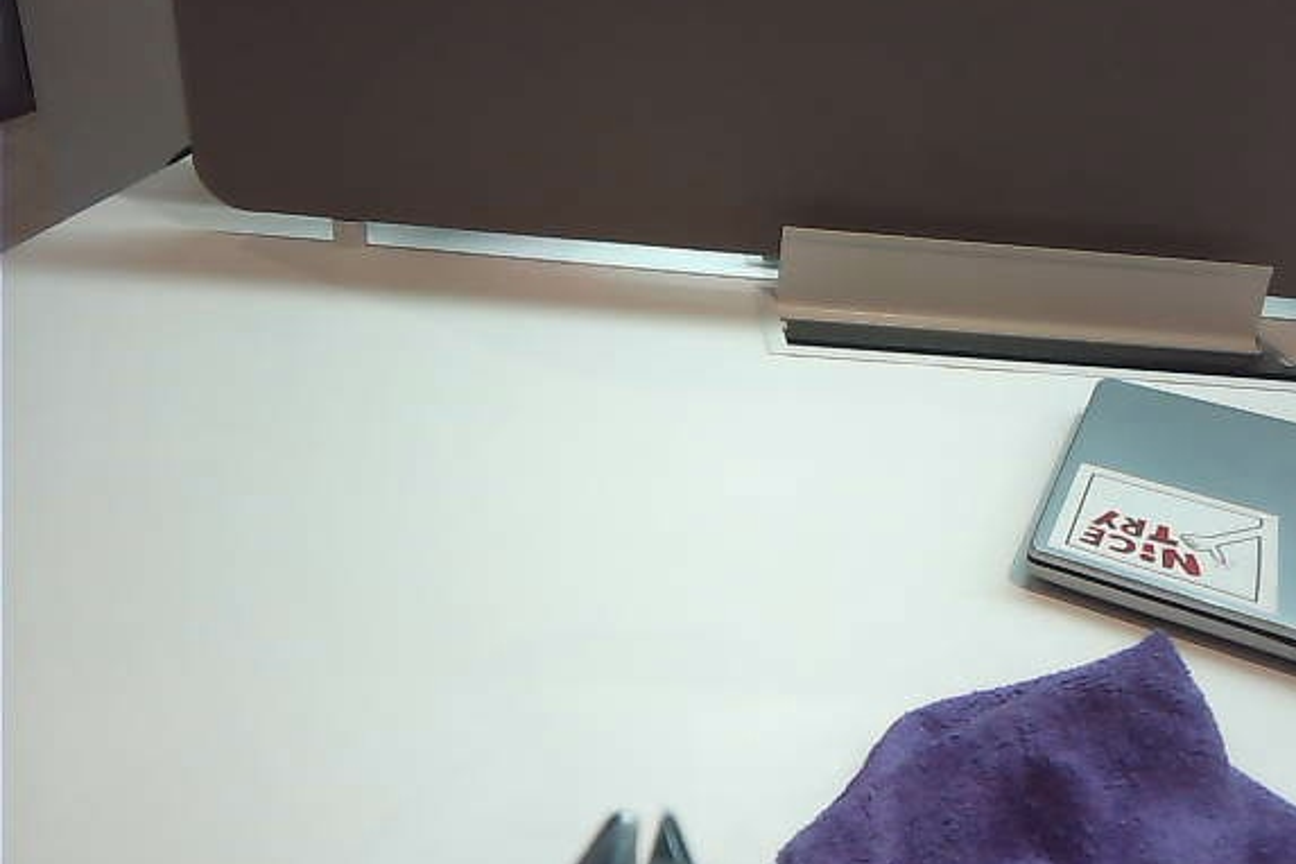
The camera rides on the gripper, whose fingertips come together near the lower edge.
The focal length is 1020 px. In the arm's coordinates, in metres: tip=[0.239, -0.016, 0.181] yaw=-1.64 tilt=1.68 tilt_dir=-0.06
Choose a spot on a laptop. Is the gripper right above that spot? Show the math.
Laptop: at (1279, 537)
Spot straight below the gripper: below the image
Offset right in the image ≈ 0.258 m
Offset up in the image ≈ 0.341 m
Image right, in the arm's axes = (cos(yaw), sin(yaw)) = (cos(-1.64), sin(-1.64)) = (-0.069, -0.998)
Image up, in the arm's axes = (-sin(yaw), cos(yaw)) = (0.998, -0.069)
Move = offset right × image right + offset up × image up = 0.258 × (-0.069, -0.998) + 0.341 × (0.998, -0.069) = (0.323, -0.281) m
New position = tip + move = (0.239, -0.016) + (0.323, -0.281) = (0.562, -0.297) m
Length of the move = √(0.323² + (-0.281)²) = 0.428 m
Lined up (within 0.02 m)? 0.428 ≥ 0.02, so no
